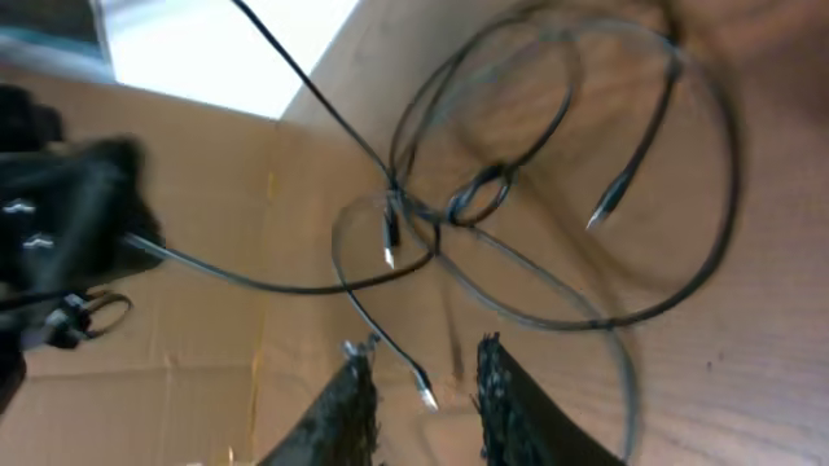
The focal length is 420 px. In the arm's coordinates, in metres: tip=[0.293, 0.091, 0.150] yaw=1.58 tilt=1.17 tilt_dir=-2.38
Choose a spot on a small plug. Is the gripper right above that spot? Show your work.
Small plug: at (390, 215)
Going straight down, the gripper lands at: (740, 377)
Gap right in the image ≈ -0.307 m
Gap up in the image ≈ 0.164 m
Image right, in the arm's axes = (cos(yaw), sin(yaw)) = (cos(1.58), sin(1.58)) = (-0.009, 1.000)
Image up, in the arm's axes = (-sin(yaw), cos(yaw)) = (-1.000, -0.009)
Move = gap right × image right + gap up × image up = -0.307 × (-0.009, 1.000) + 0.164 × (-1.000, -0.009) = (-0.161, -0.308) m
Goal = tip + move = (0.293, 0.091) + (-0.161, -0.308) = (0.132, -0.217) m
Length of the move = √((-0.161)² + (-0.308)²) = 0.348 m
Lined up (within 0.02 m)? 0.348 ≥ 0.02, so no
